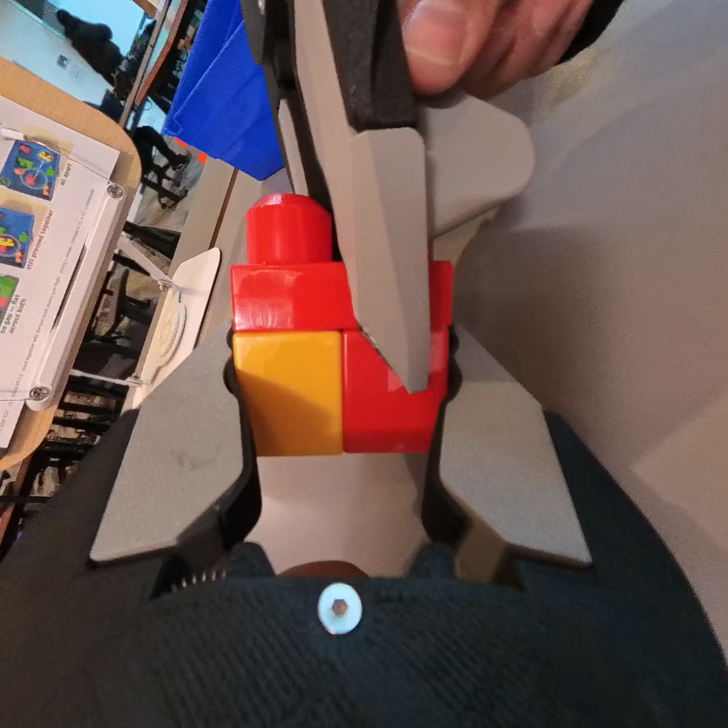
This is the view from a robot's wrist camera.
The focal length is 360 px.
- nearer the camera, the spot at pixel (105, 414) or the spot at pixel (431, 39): spot at pixel (431, 39)
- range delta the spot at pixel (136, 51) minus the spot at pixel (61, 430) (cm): 64
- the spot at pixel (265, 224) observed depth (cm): 10
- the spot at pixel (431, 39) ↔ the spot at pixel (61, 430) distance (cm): 382
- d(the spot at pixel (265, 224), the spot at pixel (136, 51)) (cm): 520
